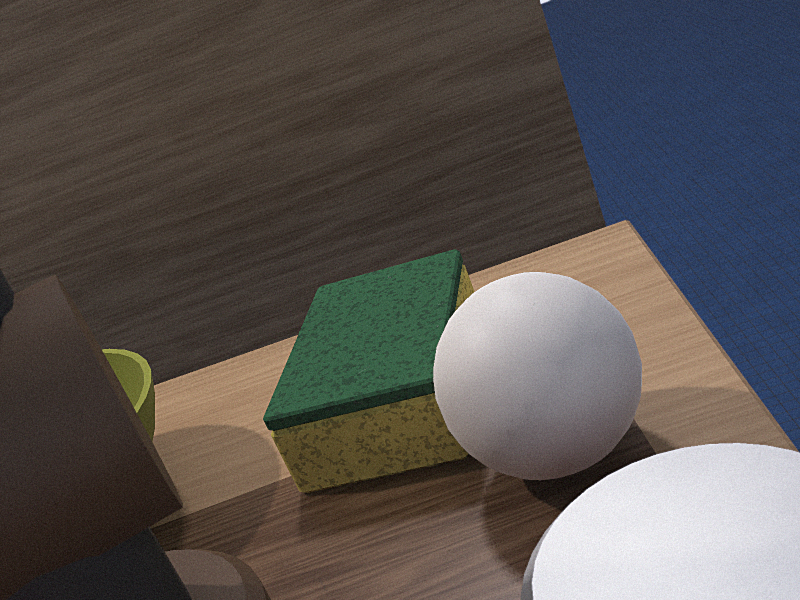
nearer the camera? the spot at pixel (598, 48) or the sponge at pixel (369, 376)

sponge at pixel (369, 376)

Where along the depth axis is the ball at pixel (537, 376), counting from the camera in inches? Leave out the unit.

10.9

Which is closest to the camera between the spot at pixel (333, 389) and the spot at pixel (387, 280)?

spot at pixel (333, 389)

Please report the distance between the lens and the spot at pixel (642, 413). [inches] Leave out the unit.

12.9

What is the depth separation between the spot at pixel (261, 436) and the spot at pixel (177, 246), the farther of the two in inches? Leave out the unit.

9.2

I need to know: is the spot at pixel (776, 545) over 5 inches from the camera? (yes/no)

yes

How far off is the ball at pixel (537, 376) from the sponge at pixel (369, 376) in inches? Leave out the unit.

3.2

